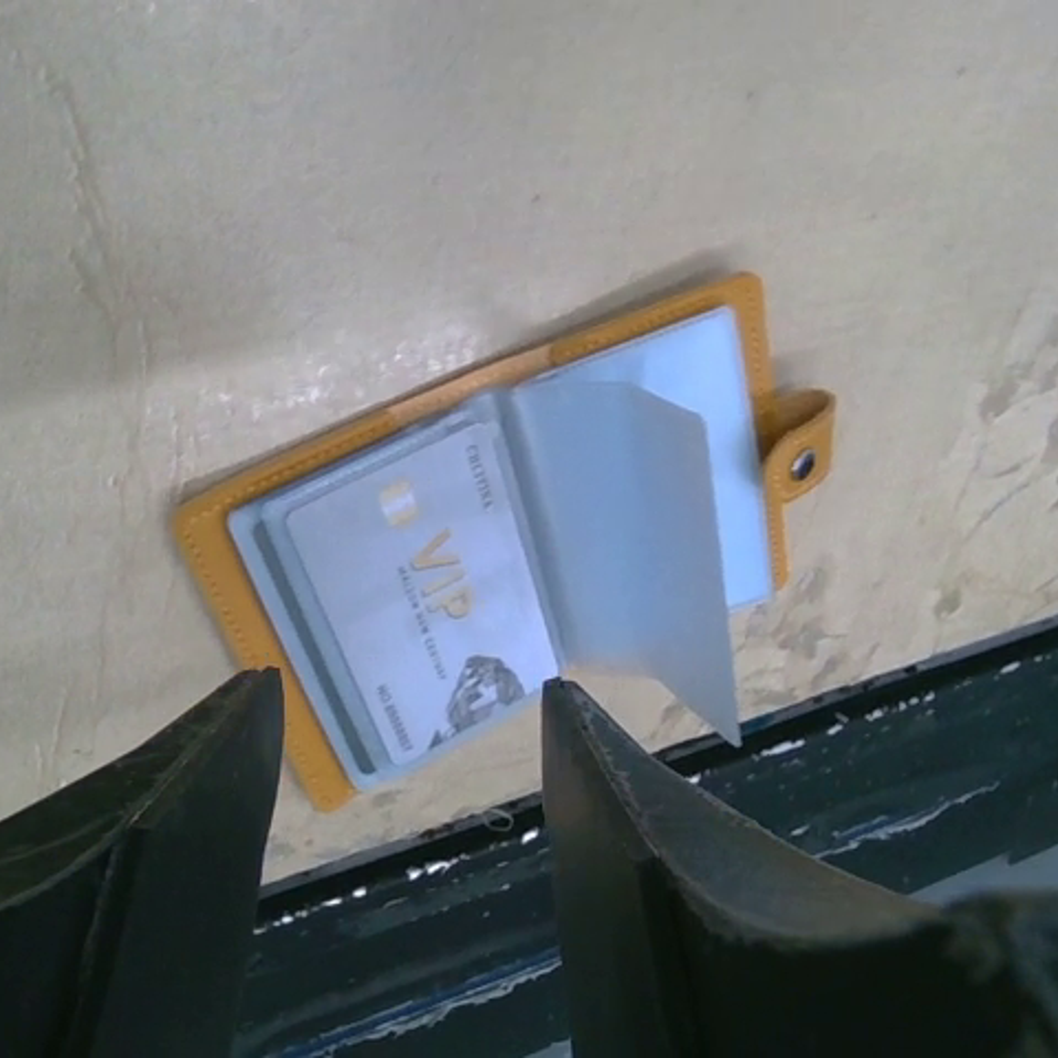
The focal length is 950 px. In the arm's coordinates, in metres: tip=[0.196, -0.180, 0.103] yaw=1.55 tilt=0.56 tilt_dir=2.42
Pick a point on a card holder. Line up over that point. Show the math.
Card holder: pixel (635, 435)
Where the gripper would land: (285, 504)
Error right in the image ≈ 0.082 m
Error up in the image ≈ 0.013 m
Image right, in the arm's axes = (cos(yaw), sin(yaw)) = (cos(1.55), sin(1.55)) = (0.021, 1.000)
Image up, in the arm's axes = (-sin(yaw), cos(yaw)) = (-1.000, 0.021)
Move = error right * image right + error up * image up = 0.082 * (0.021, 1.000) + 0.013 * (-1.000, 0.021) = (-0.011, 0.082) m
New position = tip + move = (0.196, -0.180) + (-0.011, 0.082) = (0.185, -0.098) m
Distance to move = sqrt((-0.011)^2 + 0.082^2) = 0.083 m
Lined up before the move (within 0.02 m)? 0.083 >= 0.02, so no
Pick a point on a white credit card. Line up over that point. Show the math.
White credit card: pixel (408, 538)
Where the gripper would land: (285, 504)
Error right in the image ≈ 0.030 m
Error up in the image ≈ -0.013 m
Image right, in the arm's axes = (cos(yaw), sin(yaw)) = (cos(1.55), sin(1.55)) = (0.021, 1.000)
Image up, in the arm's axes = (-sin(yaw), cos(yaw)) = (-1.000, 0.021)
Move = error right * image right + error up * image up = 0.030 * (0.021, 1.000) + (-0.013) * (-1.000, 0.021) = (0.014, 0.030) m
New position = tip + move = (0.196, -0.180) + (0.014, 0.030) = (0.210, -0.150) m
Distance to move = sqrt(0.014^2 + 0.030^2) = 0.033 m
Lined up before the move (within 0.02 m)? 0.033 >= 0.02, so no
